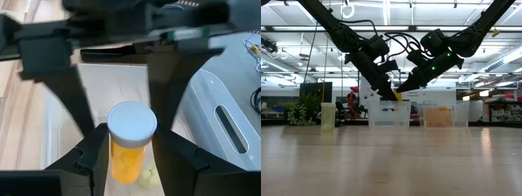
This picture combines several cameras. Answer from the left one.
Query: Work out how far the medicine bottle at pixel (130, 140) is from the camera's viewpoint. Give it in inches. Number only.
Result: 3.8
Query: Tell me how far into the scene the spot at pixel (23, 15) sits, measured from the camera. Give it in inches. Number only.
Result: 13.4
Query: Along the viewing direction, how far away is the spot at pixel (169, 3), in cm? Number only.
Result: 11.1
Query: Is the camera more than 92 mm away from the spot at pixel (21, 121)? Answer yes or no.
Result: Yes.
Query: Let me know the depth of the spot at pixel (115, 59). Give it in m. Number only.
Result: 0.319
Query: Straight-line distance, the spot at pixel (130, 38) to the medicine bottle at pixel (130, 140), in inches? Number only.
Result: 2.5
